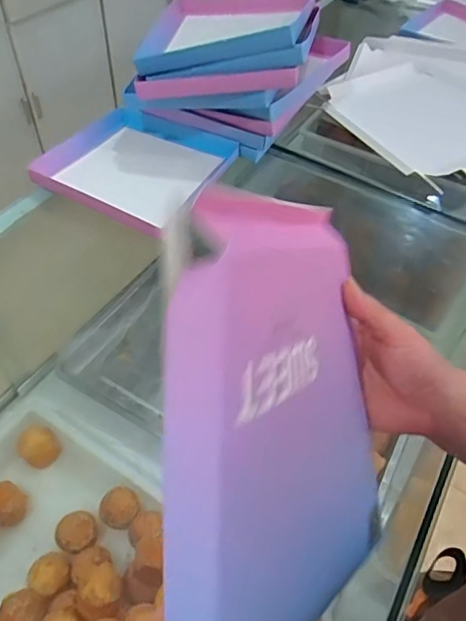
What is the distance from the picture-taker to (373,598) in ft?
2.210

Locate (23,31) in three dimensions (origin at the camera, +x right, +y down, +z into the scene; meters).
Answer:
(-0.761, -1.017, 1.810)

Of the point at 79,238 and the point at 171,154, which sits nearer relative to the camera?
the point at 171,154

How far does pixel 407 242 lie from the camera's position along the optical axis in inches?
38.74

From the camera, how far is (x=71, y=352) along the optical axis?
951 mm

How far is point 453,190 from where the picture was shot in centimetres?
115.4

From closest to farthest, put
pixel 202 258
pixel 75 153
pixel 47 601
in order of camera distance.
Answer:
1. pixel 202 258
2. pixel 47 601
3. pixel 75 153

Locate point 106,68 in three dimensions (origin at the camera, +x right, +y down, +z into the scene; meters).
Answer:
(-0.535, -1.028, 2.107)

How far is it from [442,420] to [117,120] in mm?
689

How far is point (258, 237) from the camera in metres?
0.251

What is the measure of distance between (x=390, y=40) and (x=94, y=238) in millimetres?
842

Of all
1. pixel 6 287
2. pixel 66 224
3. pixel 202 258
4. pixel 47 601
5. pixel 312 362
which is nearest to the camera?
pixel 202 258

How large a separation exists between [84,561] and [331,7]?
1326 mm

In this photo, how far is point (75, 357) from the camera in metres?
0.952

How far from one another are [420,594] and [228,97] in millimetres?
641

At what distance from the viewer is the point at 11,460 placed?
0.790 m

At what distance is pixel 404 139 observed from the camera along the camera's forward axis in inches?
42.01

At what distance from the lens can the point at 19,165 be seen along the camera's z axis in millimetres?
1807

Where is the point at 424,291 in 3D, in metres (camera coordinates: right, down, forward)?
(0.405, -0.041, 1.048)

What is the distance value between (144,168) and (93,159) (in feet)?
0.254

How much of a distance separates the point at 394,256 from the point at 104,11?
1620mm

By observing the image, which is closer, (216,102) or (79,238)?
(216,102)

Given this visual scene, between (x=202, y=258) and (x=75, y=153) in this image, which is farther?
(x=75, y=153)
